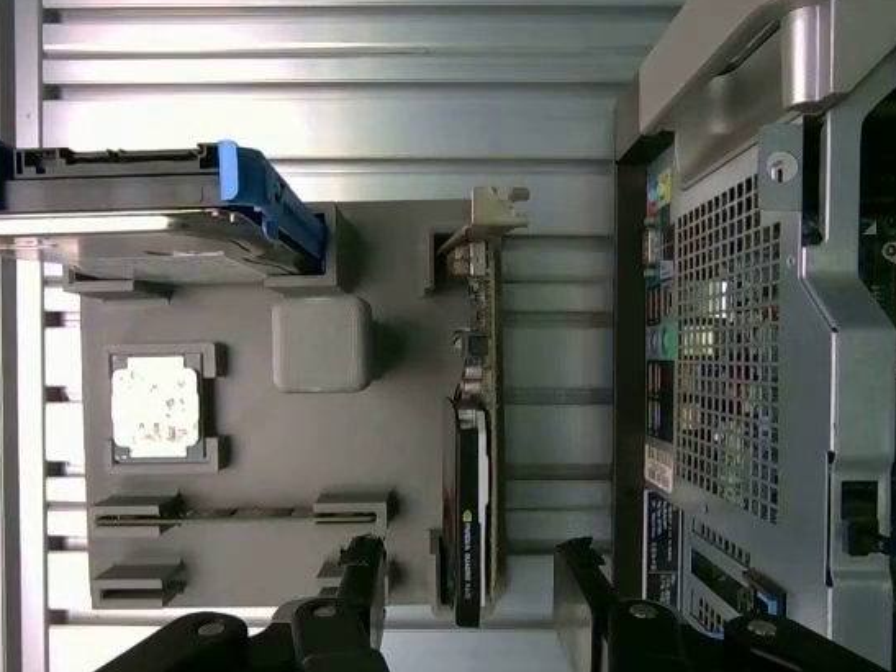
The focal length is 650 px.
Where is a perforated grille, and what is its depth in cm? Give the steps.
Location: (728, 251)
Edge pixels: (726, 498), (729, 188)
Apparent span = sqrt((729 - 726)^2 + (498 - 188)^2) = 310 px
True span ≈ 11.0 cm
Distance = focal length * true span / apparent span = 650 * 11.0 / 310 = 23.1 cm
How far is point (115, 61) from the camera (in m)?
0.341
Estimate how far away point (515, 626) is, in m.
0.343
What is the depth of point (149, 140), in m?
0.341
